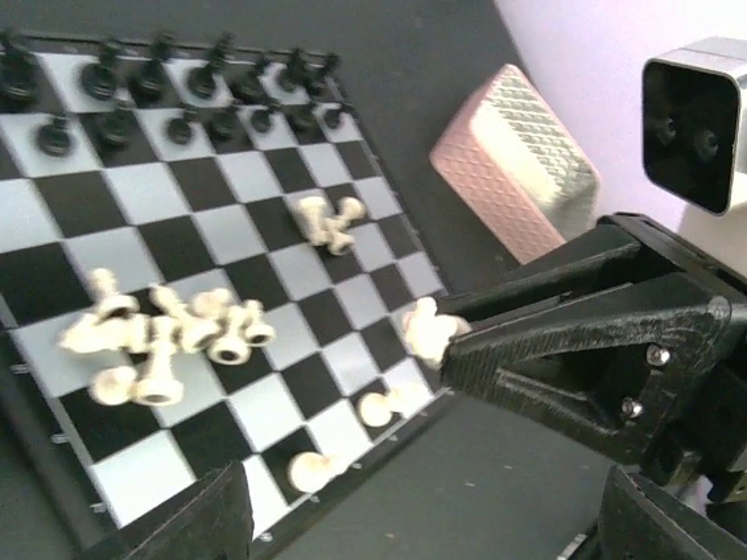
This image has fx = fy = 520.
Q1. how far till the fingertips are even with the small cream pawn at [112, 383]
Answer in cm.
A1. around 10.8 centimeters

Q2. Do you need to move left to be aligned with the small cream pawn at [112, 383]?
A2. yes

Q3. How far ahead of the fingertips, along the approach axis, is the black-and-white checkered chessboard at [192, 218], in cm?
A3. around 19.6 centimeters

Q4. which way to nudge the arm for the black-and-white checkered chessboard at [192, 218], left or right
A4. left

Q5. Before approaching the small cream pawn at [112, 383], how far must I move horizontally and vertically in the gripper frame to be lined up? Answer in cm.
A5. 13.2 centimeters to the left, 4.5 centimeters down

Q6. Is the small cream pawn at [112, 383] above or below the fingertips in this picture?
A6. above

